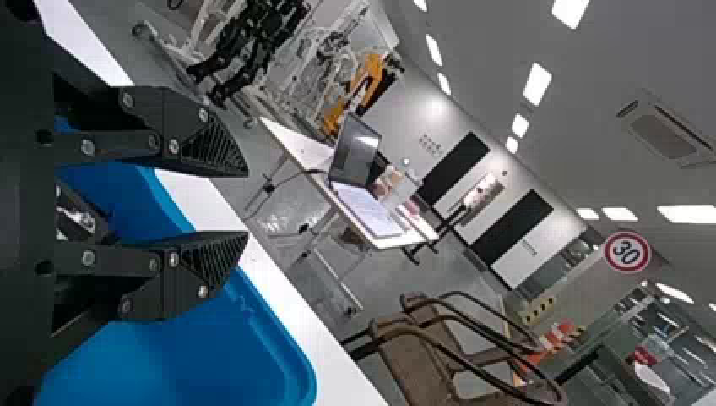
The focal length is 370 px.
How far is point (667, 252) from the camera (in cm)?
602.2
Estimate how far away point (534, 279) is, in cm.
878.7
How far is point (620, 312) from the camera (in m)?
8.425
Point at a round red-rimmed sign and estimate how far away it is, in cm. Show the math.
Location: (627, 249)
Edge pixels: (628, 232), (628, 273)
Size in pixels = 273 - 232 = 41 px
Physical size ~ 45.1 cm
Distance from the camera = focal length * physical size / size in pixels = 370 * 45.1 / 41 = 407.0 cm
